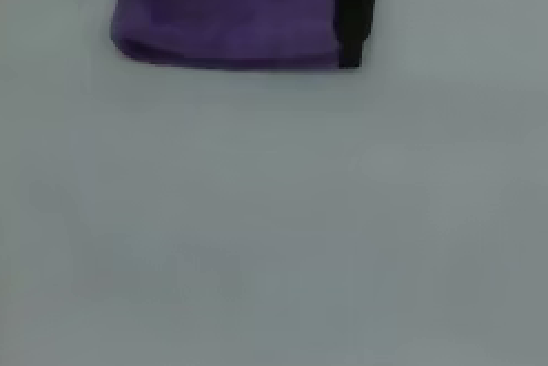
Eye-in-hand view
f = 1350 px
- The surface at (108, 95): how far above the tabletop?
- 0.0 in.
